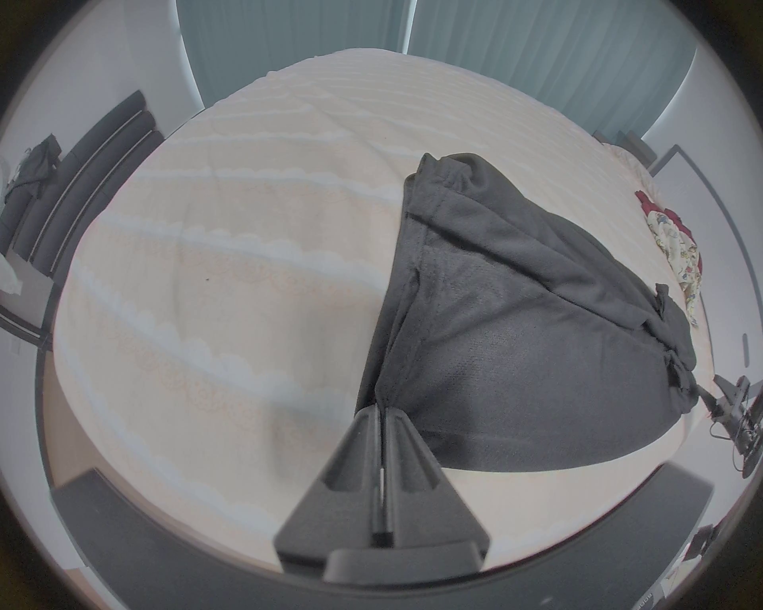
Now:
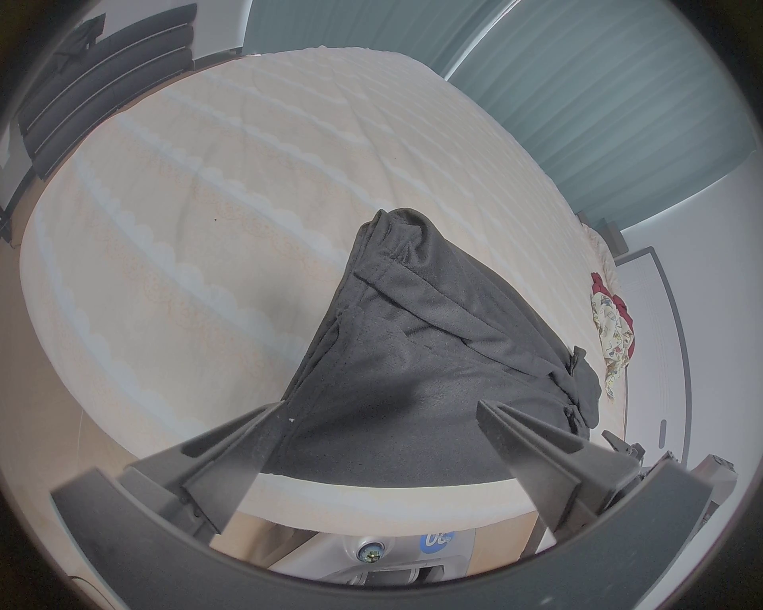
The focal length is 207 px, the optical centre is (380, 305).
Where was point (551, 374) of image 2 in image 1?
[645, 324]
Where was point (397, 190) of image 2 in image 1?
[401, 169]
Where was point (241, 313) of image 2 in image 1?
[260, 379]
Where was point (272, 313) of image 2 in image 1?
[295, 368]
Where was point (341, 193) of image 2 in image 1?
[337, 196]
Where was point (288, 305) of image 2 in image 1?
[311, 353]
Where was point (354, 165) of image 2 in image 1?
[341, 161]
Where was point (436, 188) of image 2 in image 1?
[444, 152]
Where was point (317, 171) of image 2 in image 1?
[302, 183]
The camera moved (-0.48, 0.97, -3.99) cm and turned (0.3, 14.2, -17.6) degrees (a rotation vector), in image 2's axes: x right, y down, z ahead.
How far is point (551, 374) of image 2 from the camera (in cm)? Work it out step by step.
Same point in image 1: (645, 324)
Lens distortion: too large to triangulate
Depth ≈ 23.1 cm
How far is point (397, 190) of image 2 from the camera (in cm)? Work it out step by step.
Same point in image 1: (401, 169)
Lens distortion: too large to triangulate
Depth ≈ 21.2 cm
